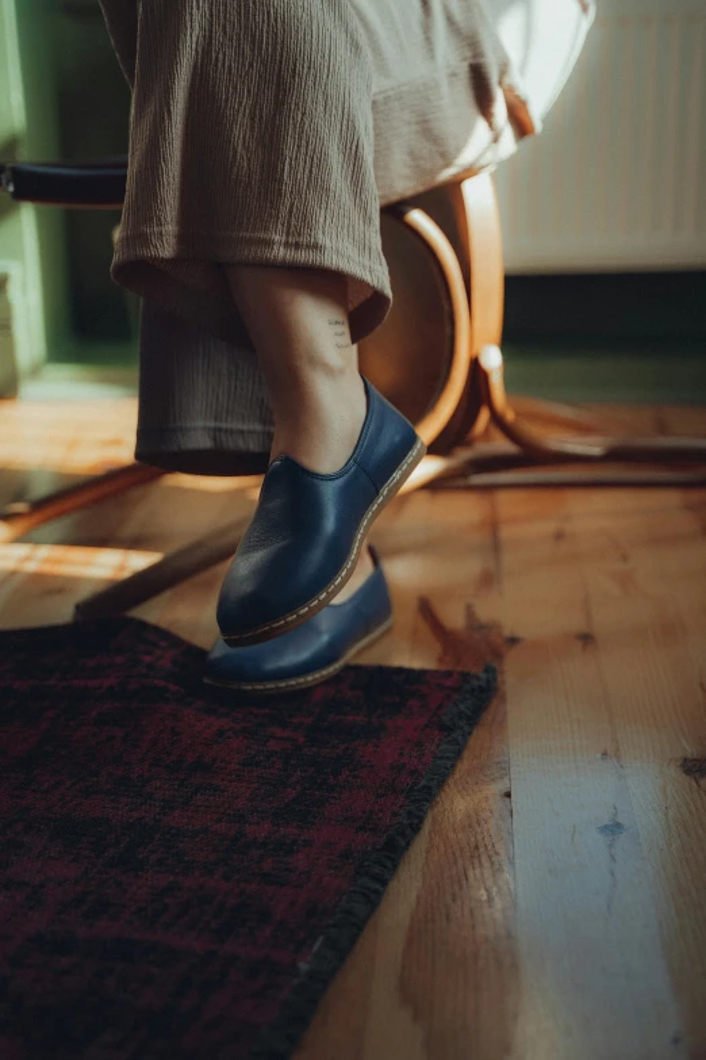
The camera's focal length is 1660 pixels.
**Distance from the blue leather shoe seen at column 314, row 530 to the shoe sole seen at column 349, row 563? Use meters. Number only.**
0.04

**What's the actual width across the blue leather shoe seen at column 314, row 530? Use meters. Number only.**
0.09

